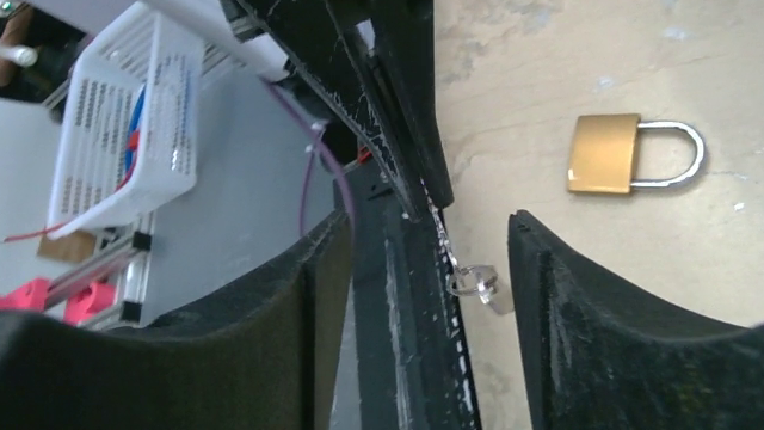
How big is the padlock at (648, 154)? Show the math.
Real size: about 9.7 cm
Edges: (571, 154), (704, 154)
Apparent size = 704 - 571 = 133 px
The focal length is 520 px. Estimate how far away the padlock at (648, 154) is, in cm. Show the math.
Distance from the camera = focal length * real size / apparent size = 520 * 9.7 / 133 = 37.9 cm
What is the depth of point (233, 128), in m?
0.773
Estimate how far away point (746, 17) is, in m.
0.398
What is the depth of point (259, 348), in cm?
6.8
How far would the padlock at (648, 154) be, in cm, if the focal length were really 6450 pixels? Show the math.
Distance from the camera = focal length * real size / apparent size = 6450 * 9.7 / 133 = 470.4 cm
